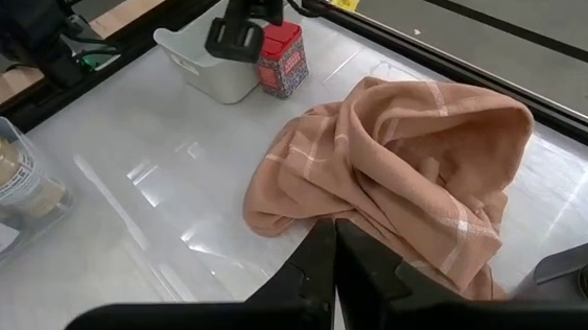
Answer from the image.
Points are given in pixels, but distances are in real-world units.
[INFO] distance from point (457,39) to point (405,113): 179 cm
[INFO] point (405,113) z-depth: 29 cm
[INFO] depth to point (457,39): 177 cm
